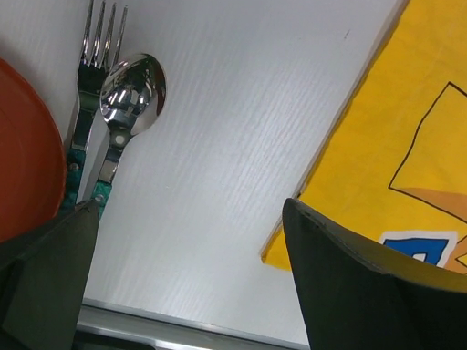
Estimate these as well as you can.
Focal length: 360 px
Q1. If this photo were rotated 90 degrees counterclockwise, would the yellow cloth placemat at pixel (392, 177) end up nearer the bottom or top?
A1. Top.

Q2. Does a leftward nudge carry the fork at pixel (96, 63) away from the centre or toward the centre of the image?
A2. Away from the centre.

